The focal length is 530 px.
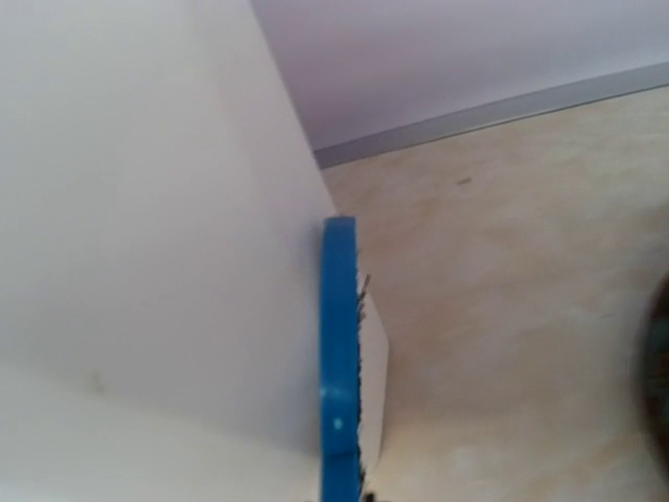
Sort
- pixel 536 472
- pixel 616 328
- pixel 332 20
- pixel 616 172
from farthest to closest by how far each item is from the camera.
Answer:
pixel 332 20
pixel 616 172
pixel 616 328
pixel 536 472

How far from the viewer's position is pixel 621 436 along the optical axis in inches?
7.97

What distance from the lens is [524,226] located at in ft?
0.917

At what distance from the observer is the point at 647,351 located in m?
0.200

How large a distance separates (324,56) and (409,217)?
4.64 inches

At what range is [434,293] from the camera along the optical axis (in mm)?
276

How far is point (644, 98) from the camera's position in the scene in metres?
0.299

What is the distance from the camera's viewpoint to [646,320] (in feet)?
0.740

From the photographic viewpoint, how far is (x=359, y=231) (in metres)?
0.317

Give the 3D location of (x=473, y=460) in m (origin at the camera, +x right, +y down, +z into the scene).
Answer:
(0.063, 0.092, 0.221)

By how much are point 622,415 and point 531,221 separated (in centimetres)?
11.5

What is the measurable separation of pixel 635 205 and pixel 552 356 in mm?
98

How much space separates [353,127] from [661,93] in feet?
0.677

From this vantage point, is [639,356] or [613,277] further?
[613,277]

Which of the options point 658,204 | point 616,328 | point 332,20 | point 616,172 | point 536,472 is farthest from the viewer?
point 332,20

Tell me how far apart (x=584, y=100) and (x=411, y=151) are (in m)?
0.119

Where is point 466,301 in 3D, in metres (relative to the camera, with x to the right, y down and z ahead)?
(0.070, 0.026, 0.266)

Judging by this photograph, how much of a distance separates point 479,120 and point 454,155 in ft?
0.116

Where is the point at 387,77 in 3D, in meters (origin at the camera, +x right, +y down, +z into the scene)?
(0.039, -0.115, 0.344)

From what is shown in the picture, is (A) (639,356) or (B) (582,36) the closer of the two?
(A) (639,356)

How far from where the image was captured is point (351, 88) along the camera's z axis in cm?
35.1

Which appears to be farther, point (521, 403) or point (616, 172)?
point (616, 172)

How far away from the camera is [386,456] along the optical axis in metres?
0.236
